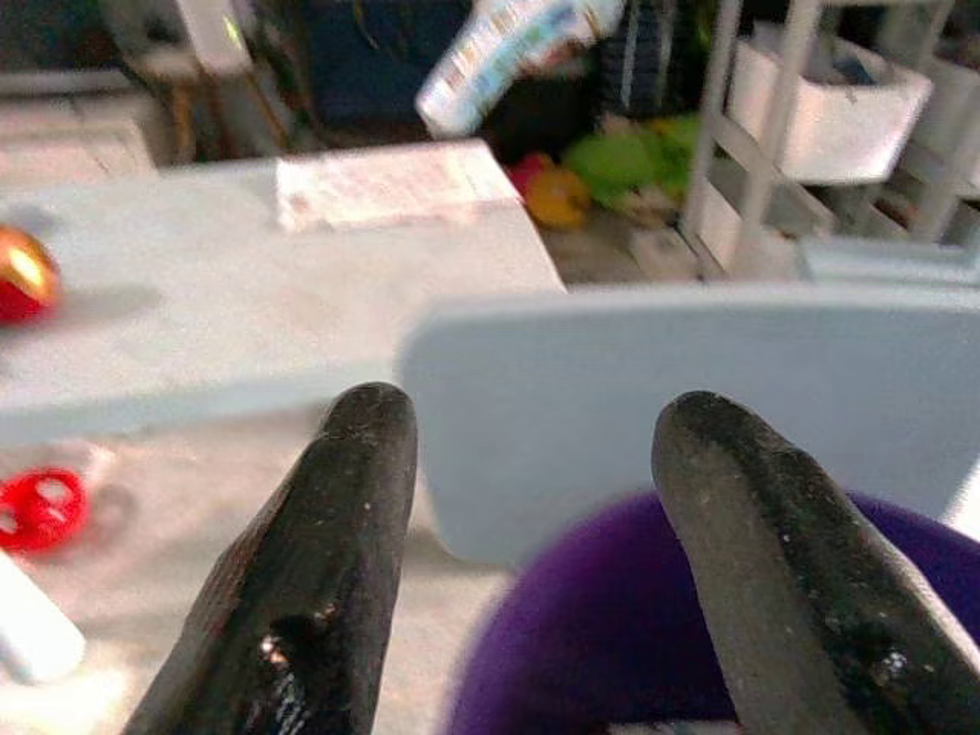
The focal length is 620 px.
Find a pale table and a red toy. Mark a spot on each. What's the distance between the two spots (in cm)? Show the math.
Pale table: pixel (201, 290), depth ~ 66.8 cm
Red toy: pixel (23, 271), depth ~ 58.1 cm
Gap across the image ~ 12.6 cm
Depth gap = 66.8 - 58.1 = 8.7 cm
Total distance = sqrt(gap across the image**2 + depth gap**2) = sqrt(12.6**2 + 8.7**2) = 15.3 cm
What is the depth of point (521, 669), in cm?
28.8
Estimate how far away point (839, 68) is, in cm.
119.3
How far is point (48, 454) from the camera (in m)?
1.09
